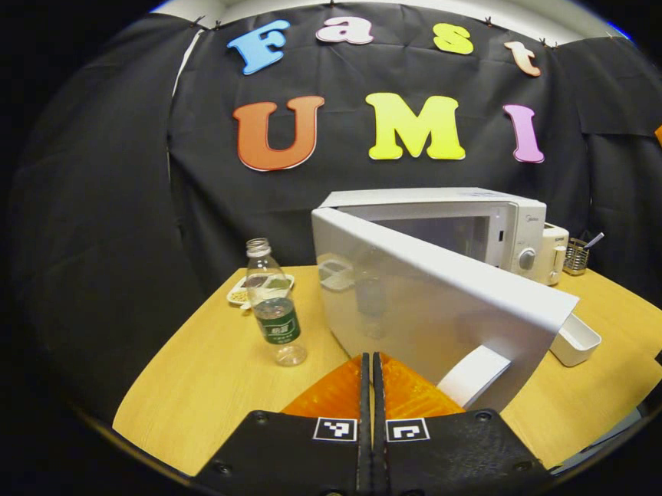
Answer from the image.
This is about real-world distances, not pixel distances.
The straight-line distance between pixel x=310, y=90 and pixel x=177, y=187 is 22.7 inches.
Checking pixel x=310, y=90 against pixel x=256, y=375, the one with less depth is pixel x=256, y=375.
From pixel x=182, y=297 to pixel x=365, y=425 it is 34.6 inches.
